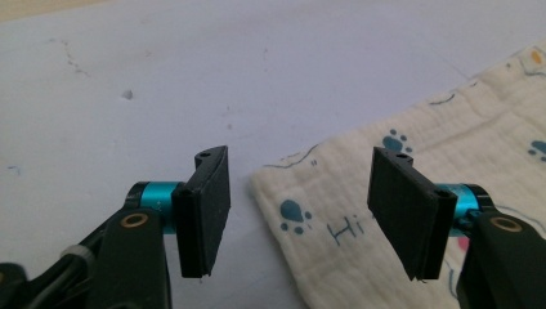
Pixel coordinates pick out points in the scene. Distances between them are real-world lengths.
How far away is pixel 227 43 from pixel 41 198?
0.128 metres

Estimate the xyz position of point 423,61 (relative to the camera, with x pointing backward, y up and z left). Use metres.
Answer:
(-0.181, 0.061, -0.097)

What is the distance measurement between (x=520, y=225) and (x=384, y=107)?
10.4cm

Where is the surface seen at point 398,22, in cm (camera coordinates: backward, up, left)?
(-20.1, 9.6, -9.1)

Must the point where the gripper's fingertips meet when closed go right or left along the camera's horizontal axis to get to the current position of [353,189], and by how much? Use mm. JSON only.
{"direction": "right", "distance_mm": 28}

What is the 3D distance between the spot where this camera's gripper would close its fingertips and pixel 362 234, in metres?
0.039

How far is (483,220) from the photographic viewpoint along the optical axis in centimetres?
6.5

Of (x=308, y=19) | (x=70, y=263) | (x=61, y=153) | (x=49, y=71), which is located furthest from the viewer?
(x=308, y=19)

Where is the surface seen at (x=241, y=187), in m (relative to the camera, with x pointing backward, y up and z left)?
(-0.127, -0.015, 0.014)

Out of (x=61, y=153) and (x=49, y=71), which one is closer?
(x=61, y=153)

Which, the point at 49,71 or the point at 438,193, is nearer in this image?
the point at 438,193

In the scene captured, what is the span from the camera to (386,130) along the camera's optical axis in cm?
14.9

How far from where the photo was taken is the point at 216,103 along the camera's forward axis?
151 mm

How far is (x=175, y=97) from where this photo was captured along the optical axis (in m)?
0.152

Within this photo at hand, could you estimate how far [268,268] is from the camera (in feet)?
0.359

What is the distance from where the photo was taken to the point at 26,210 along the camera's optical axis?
0.377ft

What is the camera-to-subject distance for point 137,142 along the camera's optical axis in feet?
0.444

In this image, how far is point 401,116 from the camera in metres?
0.155

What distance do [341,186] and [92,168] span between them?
11.5cm

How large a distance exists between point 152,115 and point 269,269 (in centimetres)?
9.6

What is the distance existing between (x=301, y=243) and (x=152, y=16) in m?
0.176

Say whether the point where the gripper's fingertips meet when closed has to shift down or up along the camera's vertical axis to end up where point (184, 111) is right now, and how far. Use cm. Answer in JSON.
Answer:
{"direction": "up", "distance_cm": 3.0}

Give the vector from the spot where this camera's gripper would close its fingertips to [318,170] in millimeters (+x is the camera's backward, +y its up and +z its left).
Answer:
(-20, 0, -12)

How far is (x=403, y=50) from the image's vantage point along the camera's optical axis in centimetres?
18.5

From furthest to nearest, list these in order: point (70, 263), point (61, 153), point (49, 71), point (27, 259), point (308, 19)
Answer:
1. point (308, 19)
2. point (49, 71)
3. point (61, 153)
4. point (27, 259)
5. point (70, 263)

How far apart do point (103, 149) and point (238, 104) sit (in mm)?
69

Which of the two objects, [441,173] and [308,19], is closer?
[441,173]
